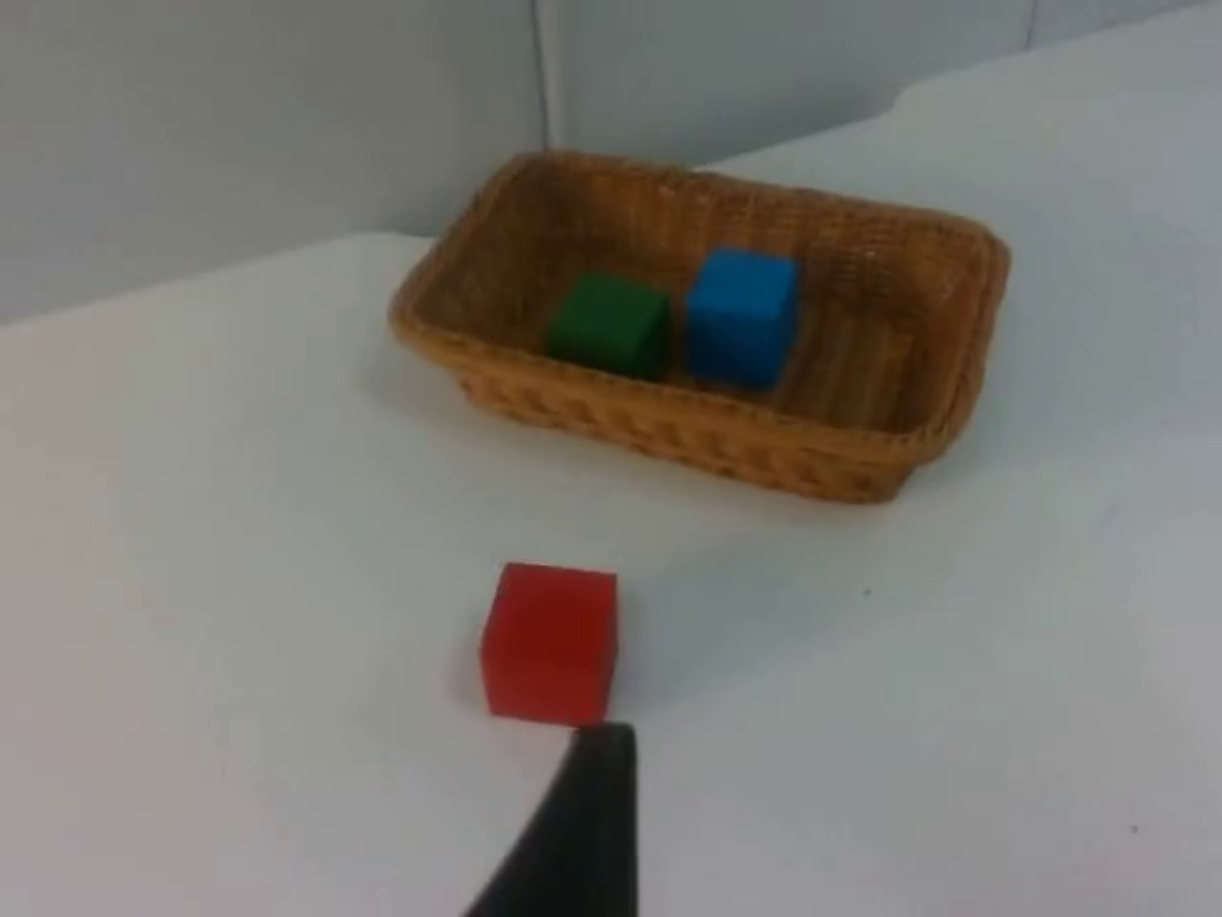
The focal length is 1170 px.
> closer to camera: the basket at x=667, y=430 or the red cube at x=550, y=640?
red cube
